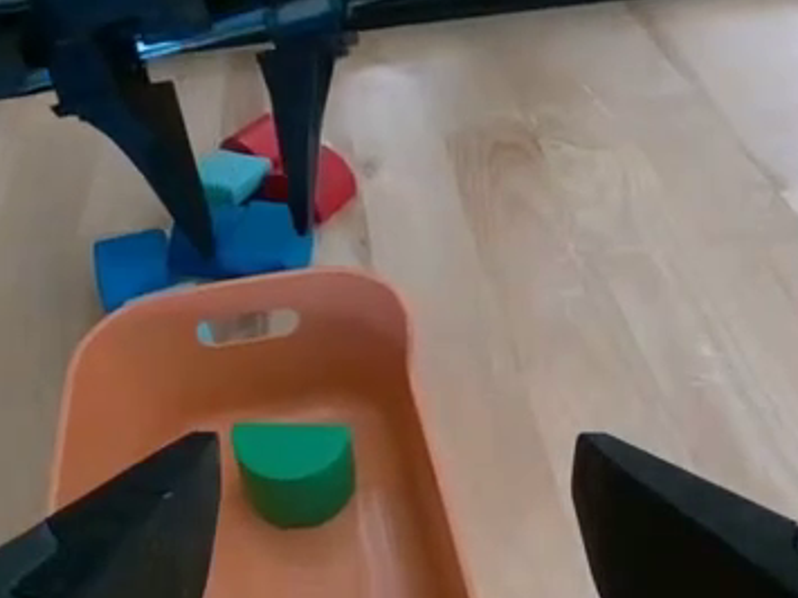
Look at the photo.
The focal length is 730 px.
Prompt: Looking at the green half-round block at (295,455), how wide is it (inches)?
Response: I'd estimate 1.4 in.

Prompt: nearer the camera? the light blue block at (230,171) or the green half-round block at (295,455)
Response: The green half-round block.

